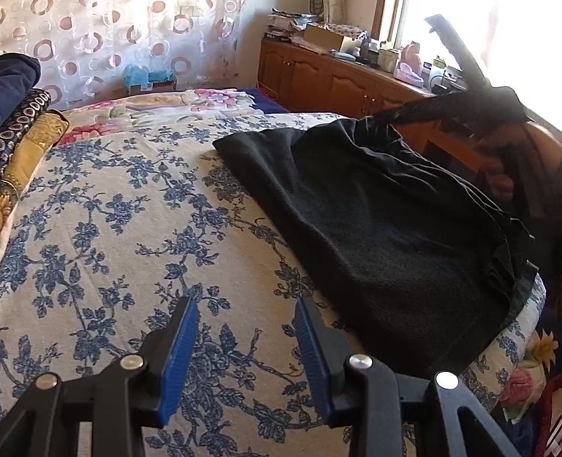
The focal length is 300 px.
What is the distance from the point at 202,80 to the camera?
1.886 meters

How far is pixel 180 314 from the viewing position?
0.099m

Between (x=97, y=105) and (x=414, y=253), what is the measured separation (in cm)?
134.7

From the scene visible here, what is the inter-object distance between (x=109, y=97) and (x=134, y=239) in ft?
6.411

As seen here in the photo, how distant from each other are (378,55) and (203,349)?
1953 mm

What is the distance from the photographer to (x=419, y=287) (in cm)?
18.7

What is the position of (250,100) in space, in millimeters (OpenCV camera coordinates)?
(-135, -614, 1323)

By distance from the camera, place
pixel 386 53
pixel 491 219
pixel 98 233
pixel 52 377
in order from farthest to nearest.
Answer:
1. pixel 386 53
2. pixel 491 219
3. pixel 98 233
4. pixel 52 377

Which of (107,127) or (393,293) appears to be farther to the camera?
(107,127)

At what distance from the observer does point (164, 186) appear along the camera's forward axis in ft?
0.890

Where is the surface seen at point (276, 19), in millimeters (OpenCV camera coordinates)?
(9, -1537, 1797)

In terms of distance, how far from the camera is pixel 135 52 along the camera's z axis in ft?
5.021

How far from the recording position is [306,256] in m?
0.222

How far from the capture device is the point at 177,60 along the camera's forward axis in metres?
1.722

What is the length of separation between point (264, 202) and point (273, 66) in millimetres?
2087

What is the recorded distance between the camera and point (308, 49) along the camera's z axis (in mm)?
1669

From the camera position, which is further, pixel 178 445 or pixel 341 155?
pixel 341 155

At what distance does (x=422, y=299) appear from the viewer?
181 millimetres

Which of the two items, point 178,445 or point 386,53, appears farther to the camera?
point 386,53

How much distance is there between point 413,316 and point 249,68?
234.2 centimetres

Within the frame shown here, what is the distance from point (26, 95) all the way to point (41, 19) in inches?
68.61

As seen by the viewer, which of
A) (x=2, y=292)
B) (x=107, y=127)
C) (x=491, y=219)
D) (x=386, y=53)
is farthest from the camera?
(x=386, y=53)

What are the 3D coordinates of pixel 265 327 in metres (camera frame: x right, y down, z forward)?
(-0.009, 0.062, 0.180)
